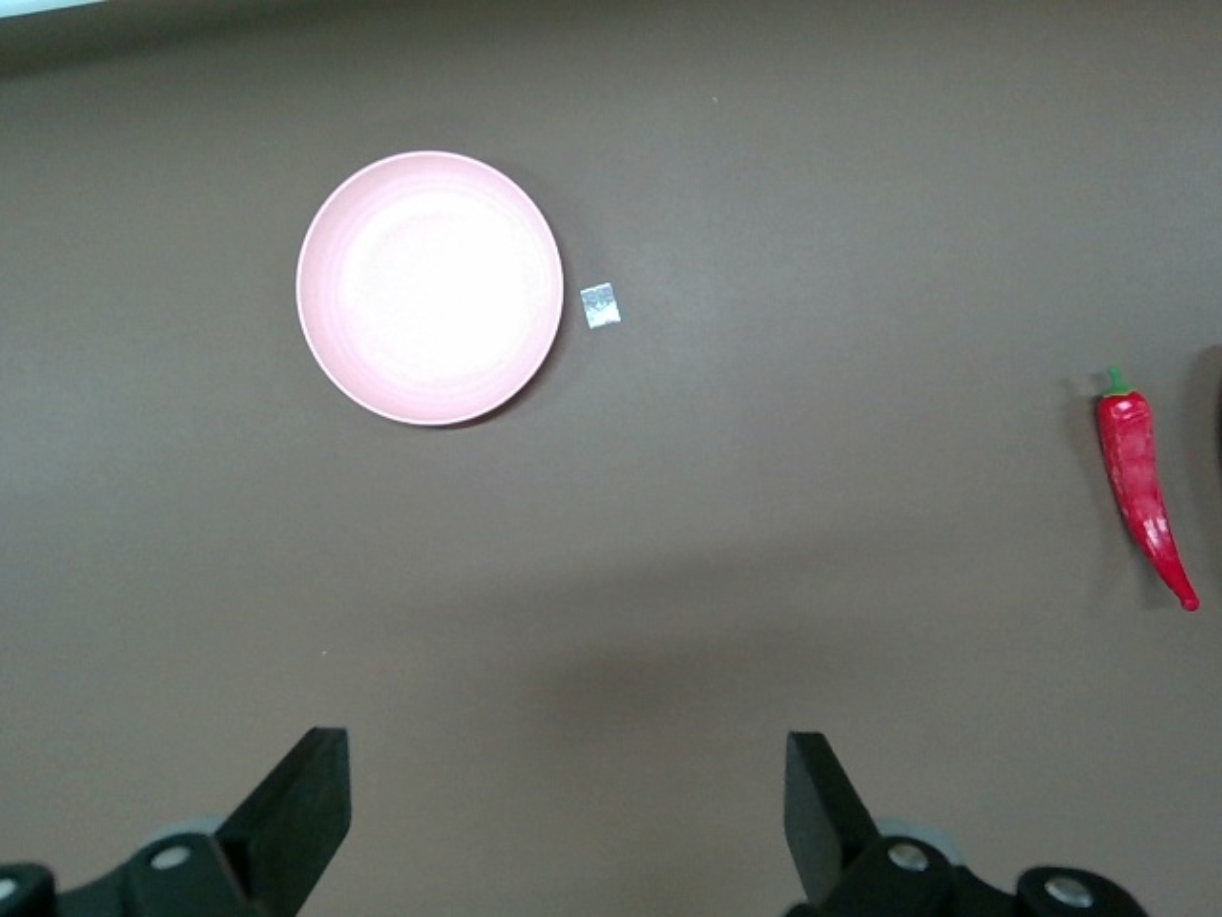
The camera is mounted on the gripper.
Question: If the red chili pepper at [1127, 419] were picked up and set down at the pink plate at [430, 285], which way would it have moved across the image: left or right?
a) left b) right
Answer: a

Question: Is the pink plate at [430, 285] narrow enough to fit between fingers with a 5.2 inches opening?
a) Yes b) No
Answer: b

